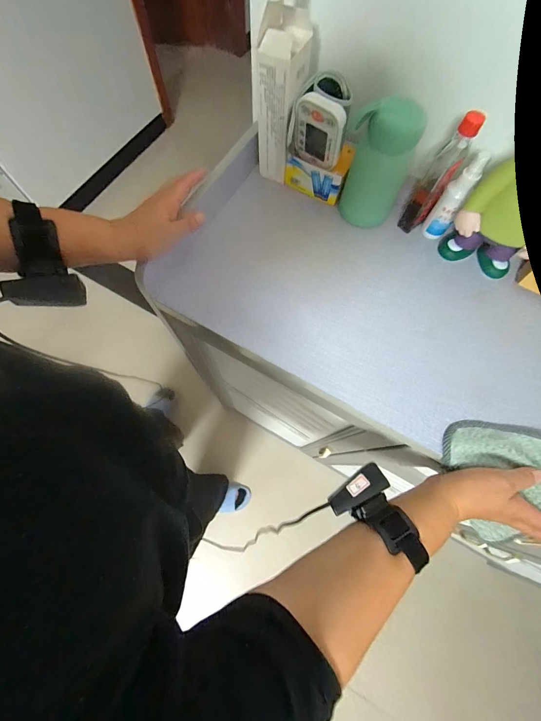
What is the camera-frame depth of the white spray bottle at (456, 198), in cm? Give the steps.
Opposite edges: (482, 151), (428, 239)
True span parallel to the image plane: about 13.4 cm
Span in the image = sqrt((482 - 428)^2 + (239 - 151)^2) = 103 px
Focal length: about 300 px
Distance from the camera = focal length * true span / span in the image = 300 * 13.4 / 103 = 39.0 cm
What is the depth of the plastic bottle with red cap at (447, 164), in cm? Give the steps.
Opposite edges: (482, 113), (401, 229)
True span parallel to the image plane: about 18.2 cm
Span in the image = sqrt((482 - 401)^2 + (229 - 113)^2) = 141 px
Distance from the camera = focal length * true span / span in the image = 300 * 18.2 / 141 = 38.7 cm
